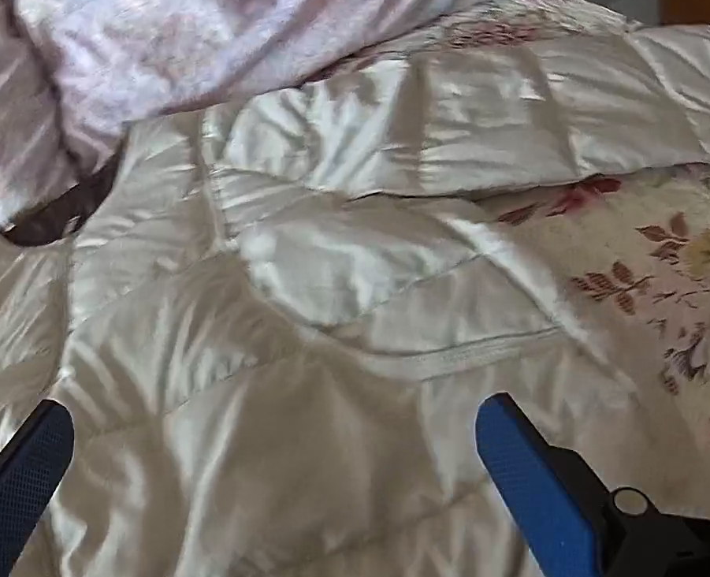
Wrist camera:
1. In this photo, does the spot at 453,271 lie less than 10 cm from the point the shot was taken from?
No.
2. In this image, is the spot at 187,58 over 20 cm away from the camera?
Yes.
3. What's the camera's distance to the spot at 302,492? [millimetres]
Roughly 177 mm.
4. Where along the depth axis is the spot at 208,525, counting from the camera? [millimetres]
Roughly 171 mm.
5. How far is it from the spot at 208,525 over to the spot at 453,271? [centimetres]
Roughly 15.6 cm.
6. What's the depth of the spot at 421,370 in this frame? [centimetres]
Roughly 20.5 cm.
